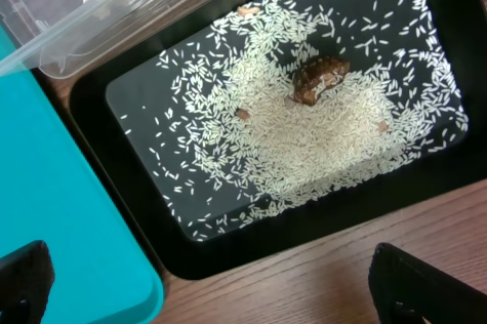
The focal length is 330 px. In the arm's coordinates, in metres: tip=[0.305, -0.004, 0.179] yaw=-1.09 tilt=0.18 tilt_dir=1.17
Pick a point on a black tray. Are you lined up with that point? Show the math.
Black tray: at (471, 161)
Spot straight below the gripper: (236, 116)
Error right in the picture ≈ 0.172 m
Error up in the picture ≈ -0.025 m
Picture right, in the arm's axes = (cos(yaw), sin(yaw)) = (cos(-1.09), sin(-1.09)) = (0.462, -0.887)
Picture up, in the arm's axes = (-sin(yaw), cos(yaw)) = (0.887, 0.462)
Move = error right · picture right + error up · picture up = 0.172 · (0.462, -0.887) + (-0.025) · (0.887, 0.462) = (0.057, -0.164) m
Goal = tip + move = (0.305, -0.004) + (0.057, -0.164) = (0.362, -0.168) m
Length of the move = √(0.057² + (-0.164)²) = 0.174 m
Lined up (within 0.02 m)? 0.174 ≥ 0.02, so no
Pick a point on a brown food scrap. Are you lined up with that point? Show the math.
Brown food scrap: at (325, 71)
Spot straight below the gripper: (236, 116)
Error right in the picture ≈ 0.062 m
Error up in the picture ≈ 0.039 m
Picture right, in the arm's axes = (cos(yaw), sin(yaw)) = (cos(-1.09), sin(-1.09)) = (0.462, -0.887)
Picture up, in the arm's axes = (-sin(yaw), cos(yaw)) = (0.887, 0.462)
Move = error right · picture right + error up · picture up = 0.062 · (0.462, -0.887) + 0.039 · (0.887, 0.462) = (0.063, -0.037) m
Goal = tip + move = (0.305, -0.004) + (0.063, -0.037) = (0.368, -0.041) m
Length of the move = √(0.063² + (-0.037)²) = 0.073 m
Lined up (within 0.02 m)? 0.073 ≥ 0.02, so no
